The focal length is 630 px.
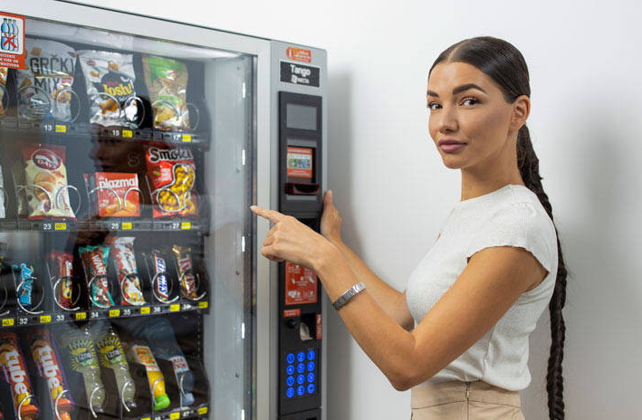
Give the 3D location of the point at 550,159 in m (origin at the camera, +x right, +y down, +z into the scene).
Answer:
(0.61, -0.13, 1.70)

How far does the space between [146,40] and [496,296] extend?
1.18 meters

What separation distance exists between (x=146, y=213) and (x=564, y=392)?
1303 millimetres

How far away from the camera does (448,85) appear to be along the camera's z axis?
139 centimetres

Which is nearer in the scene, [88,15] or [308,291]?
[88,15]

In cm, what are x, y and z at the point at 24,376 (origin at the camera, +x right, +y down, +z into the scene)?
(-86, 48, 178)

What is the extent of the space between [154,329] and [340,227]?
755mm

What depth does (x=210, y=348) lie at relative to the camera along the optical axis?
210cm

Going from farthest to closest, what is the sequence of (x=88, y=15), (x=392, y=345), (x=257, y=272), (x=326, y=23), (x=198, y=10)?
(x=198, y=10) > (x=326, y=23) > (x=257, y=272) > (x=88, y=15) > (x=392, y=345)

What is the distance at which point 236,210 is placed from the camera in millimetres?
1997

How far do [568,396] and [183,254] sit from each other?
121 cm

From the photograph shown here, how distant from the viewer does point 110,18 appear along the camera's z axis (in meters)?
1.67

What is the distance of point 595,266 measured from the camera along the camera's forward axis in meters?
1.61

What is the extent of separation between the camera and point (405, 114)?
2.09 meters

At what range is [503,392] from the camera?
137 cm

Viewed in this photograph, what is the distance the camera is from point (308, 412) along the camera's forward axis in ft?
6.72

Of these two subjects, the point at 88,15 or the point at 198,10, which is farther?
the point at 198,10

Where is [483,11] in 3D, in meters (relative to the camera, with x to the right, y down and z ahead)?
(0.47, -0.57, 1.84)

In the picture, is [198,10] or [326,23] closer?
[326,23]

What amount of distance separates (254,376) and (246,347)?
0.09 metres

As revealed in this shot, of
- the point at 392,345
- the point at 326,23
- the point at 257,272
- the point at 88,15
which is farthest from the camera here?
the point at 326,23

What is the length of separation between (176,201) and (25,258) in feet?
1.60

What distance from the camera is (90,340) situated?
196 cm
